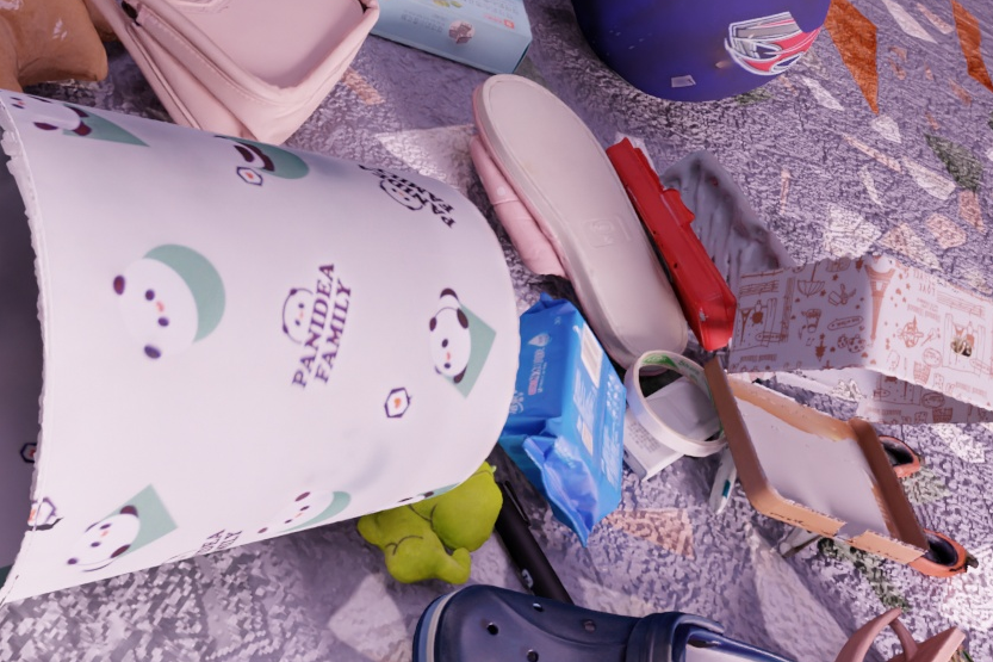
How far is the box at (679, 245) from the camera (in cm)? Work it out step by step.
Endpoints: (625, 137), (727, 349)
Physical size ≈ 19.2 cm
Apparent size = √((727 − 625)² + (349 − 137)²) = 235 px
Focal length ≈ 1090 px
Distance = focal length × physical size ÷ apparent size = 1090 × 19.2 ÷ 235 = 89.1 cm
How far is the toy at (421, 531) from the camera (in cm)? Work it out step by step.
Endpoints: (356, 529), (494, 468)
Physical size ≈ 8.8 cm
Apparent size = √((494 − 356)² + (529 − 468)²) = 151 px
Distance = focal length × physical size ÷ apparent size = 1090 × 8.8 ÷ 151 = 63.5 cm
